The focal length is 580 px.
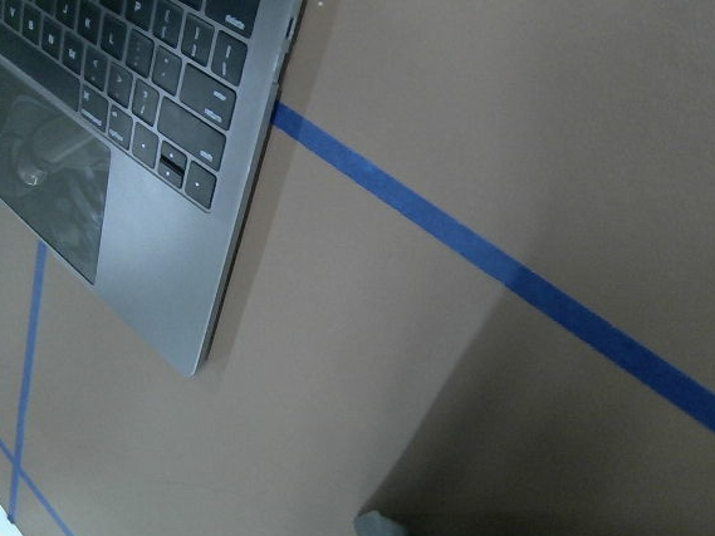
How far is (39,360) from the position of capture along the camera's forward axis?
40.1 cm

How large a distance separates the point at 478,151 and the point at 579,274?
5.1cm

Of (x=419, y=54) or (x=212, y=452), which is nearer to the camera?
(x=419, y=54)

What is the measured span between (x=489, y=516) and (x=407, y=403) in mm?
52

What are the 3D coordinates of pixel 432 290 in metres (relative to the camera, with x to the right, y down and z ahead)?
(0.027, 0.008, 0.210)

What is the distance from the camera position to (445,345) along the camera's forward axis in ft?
0.70

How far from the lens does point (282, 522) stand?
29.0cm

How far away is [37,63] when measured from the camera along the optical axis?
30.5 centimetres

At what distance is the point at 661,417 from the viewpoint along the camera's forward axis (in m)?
0.18

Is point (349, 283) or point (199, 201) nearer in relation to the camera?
point (349, 283)

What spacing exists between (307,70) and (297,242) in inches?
2.68

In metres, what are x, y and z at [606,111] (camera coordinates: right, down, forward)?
(0.070, -0.044, 0.166)

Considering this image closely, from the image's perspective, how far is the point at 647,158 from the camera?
0.536 ft

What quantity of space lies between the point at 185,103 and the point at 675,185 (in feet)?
0.62

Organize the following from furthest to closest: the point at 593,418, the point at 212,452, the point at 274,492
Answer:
the point at 212,452
the point at 274,492
the point at 593,418

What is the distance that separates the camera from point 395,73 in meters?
0.20

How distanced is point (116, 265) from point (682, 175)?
0.27 metres

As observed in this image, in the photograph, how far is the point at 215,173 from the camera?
0.817 ft

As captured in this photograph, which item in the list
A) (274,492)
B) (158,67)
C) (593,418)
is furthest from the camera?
(274,492)

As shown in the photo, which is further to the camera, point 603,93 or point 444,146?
point 444,146

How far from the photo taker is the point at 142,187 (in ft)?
0.92

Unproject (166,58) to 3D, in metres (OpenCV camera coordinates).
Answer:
(-0.082, -0.090, 0.249)

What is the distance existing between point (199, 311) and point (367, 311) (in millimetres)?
94
